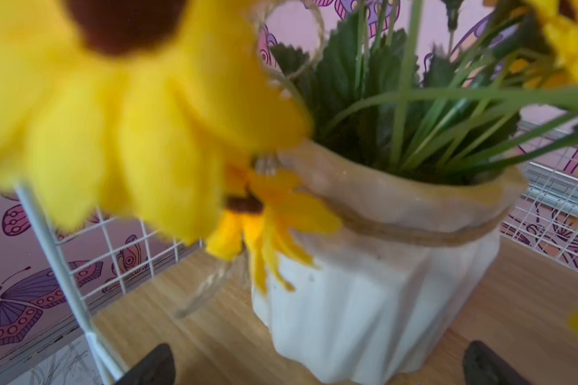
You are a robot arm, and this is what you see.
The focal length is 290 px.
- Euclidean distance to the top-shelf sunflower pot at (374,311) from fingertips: 2.8 centimeters
